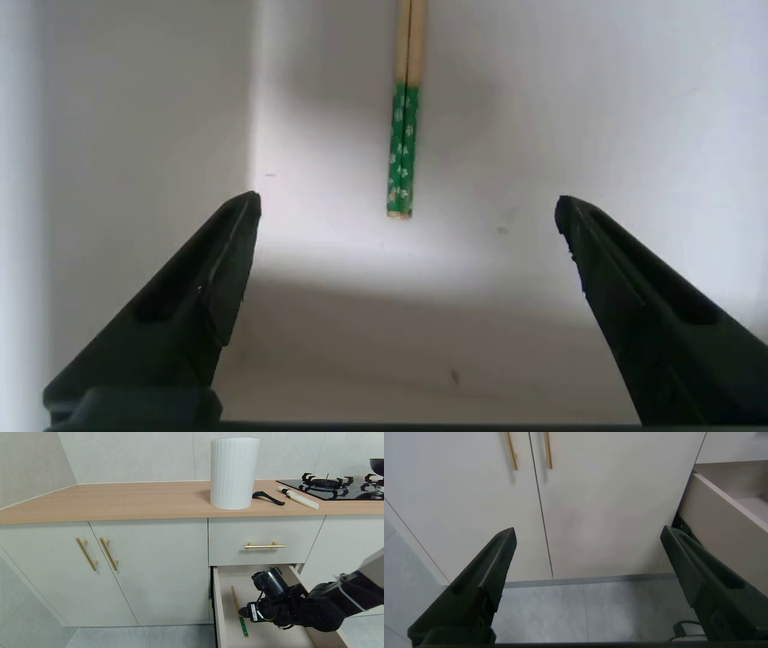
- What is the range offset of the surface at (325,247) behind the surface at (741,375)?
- about 17.8 centimeters
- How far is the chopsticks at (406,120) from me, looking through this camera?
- about 22.1 centimeters
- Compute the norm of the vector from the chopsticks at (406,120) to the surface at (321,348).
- about 15.2 centimeters
